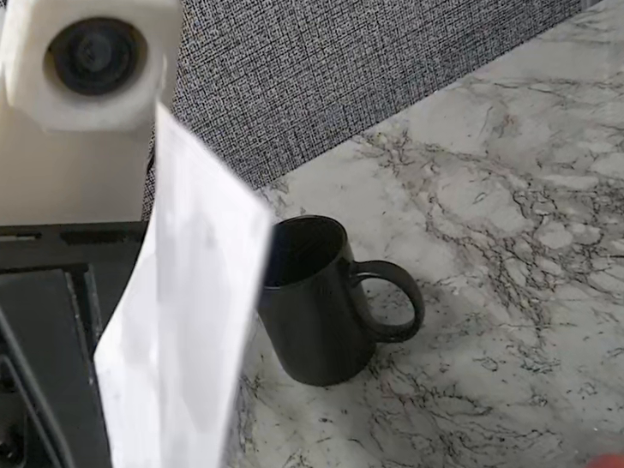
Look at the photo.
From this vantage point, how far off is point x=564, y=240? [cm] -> 53.3 cm
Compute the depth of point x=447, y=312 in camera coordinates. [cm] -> 50.9 cm
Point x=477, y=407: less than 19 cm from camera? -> no
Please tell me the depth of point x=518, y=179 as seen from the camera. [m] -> 0.615 m
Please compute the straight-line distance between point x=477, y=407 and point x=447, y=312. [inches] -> 3.7 in
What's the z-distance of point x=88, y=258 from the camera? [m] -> 0.146 m
